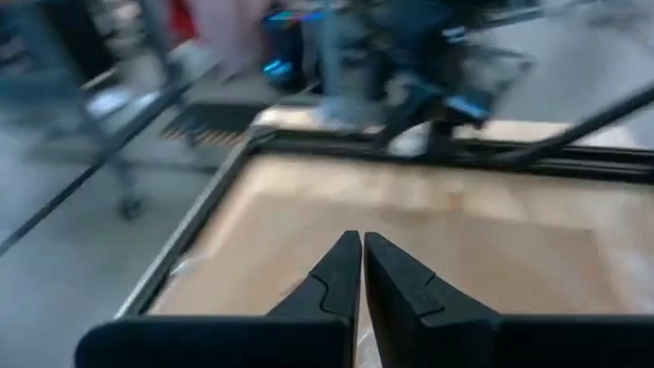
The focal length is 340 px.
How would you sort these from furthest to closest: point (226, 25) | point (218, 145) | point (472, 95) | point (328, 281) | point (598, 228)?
1. point (226, 25)
2. point (218, 145)
3. point (598, 228)
4. point (472, 95)
5. point (328, 281)

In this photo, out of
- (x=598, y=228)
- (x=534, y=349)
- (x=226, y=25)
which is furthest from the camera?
(x=226, y=25)

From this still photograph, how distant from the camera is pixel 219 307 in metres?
0.43

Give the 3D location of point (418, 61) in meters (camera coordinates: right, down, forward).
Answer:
(0.091, -0.123, 0.338)

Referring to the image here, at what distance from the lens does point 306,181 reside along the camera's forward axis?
622mm

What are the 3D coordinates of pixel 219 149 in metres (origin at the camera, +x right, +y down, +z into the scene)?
(-0.671, -0.216, 2.138)

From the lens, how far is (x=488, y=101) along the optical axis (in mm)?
327

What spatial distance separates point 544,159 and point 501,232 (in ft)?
0.62

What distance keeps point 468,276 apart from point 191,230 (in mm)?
417

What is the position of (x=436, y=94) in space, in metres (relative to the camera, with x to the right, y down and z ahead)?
(0.110, -0.090, 0.341)

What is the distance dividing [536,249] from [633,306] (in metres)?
0.12

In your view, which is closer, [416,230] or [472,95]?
[472,95]

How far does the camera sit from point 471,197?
557 millimetres

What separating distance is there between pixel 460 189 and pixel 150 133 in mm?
2326

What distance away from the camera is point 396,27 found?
0.33 meters

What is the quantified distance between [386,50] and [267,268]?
1.042ft

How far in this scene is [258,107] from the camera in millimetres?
2521

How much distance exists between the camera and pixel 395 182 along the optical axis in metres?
0.60

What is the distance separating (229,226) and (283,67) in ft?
7.23

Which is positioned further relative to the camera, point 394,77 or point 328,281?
point 394,77

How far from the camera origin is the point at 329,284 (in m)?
0.07

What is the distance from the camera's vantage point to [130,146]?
7.397ft

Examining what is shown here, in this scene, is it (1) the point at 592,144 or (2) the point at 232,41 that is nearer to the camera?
(1) the point at 592,144
